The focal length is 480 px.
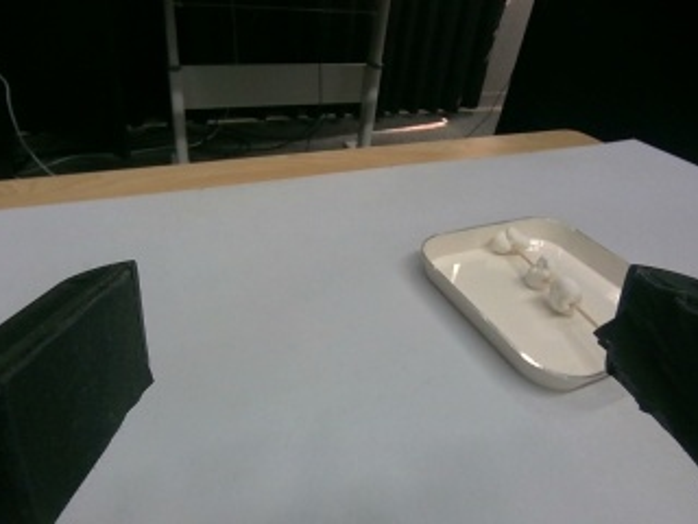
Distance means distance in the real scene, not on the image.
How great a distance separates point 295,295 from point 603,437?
19.5cm

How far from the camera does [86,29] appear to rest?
1418 mm

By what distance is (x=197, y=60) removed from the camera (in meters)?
1.73

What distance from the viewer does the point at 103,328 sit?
2.88 inches

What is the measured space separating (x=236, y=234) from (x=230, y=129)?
1875 mm

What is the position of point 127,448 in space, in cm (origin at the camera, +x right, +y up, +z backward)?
(-10.3, -8.7, -21.5)

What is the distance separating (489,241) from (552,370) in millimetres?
132

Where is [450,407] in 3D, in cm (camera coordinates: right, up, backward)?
(5.4, -7.8, -25.7)

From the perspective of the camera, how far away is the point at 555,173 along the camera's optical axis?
21.18 inches

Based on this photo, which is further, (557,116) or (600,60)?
(557,116)

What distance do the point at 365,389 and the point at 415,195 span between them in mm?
245

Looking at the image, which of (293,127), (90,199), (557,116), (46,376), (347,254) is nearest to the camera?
(46,376)

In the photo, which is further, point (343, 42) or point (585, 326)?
point (343, 42)

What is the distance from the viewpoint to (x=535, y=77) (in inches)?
54.29

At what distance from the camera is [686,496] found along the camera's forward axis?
0.23 meters

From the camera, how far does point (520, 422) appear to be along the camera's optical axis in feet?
0.84

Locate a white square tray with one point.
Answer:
(480,302)

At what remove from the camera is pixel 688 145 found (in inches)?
38.61
